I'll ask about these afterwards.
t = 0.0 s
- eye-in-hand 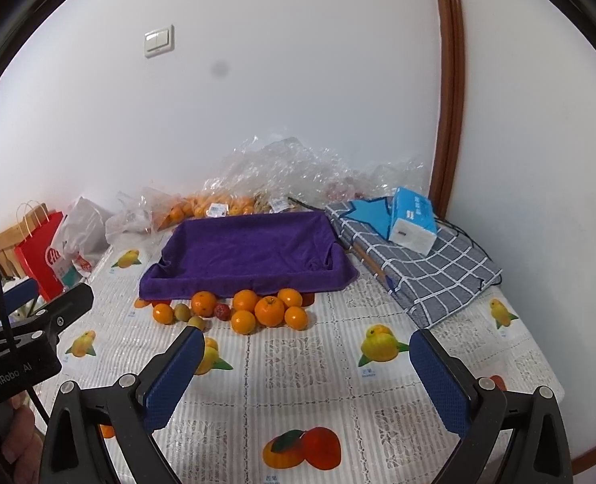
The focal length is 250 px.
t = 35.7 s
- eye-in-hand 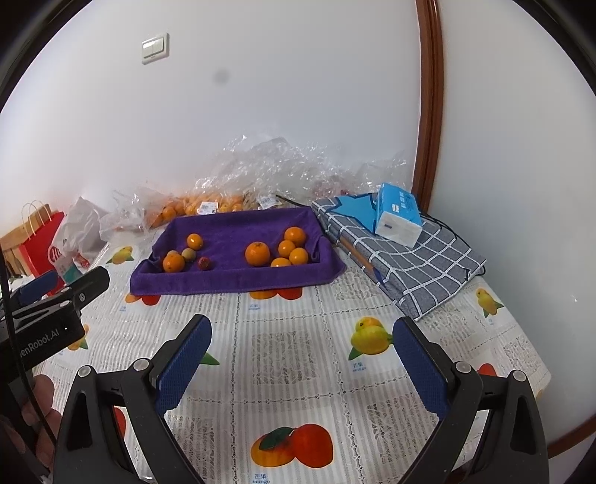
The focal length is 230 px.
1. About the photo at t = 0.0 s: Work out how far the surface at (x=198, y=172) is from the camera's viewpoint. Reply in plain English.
I'd say 0.641m.
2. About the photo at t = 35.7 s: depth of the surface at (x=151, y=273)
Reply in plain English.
Somewhere near 0.323m.
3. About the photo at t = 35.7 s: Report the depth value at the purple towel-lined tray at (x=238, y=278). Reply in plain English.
It's about 0.337m away.
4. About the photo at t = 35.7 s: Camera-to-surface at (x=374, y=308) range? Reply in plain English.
I'd estimate 0.321m.
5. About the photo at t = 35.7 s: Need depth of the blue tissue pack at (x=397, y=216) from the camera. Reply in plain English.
0.394m from the camera.
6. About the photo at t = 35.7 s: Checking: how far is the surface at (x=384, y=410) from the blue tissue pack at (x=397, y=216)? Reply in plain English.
Roughly 0.323m.
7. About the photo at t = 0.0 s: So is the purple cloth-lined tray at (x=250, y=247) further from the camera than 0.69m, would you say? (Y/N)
N
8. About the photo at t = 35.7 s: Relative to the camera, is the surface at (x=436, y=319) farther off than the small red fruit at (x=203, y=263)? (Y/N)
N
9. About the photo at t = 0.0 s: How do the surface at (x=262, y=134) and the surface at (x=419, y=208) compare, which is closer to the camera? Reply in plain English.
It's the surface at (x=419, y=208).
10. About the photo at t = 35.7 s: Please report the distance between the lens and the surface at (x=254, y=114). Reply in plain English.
Looks like 0.524m.
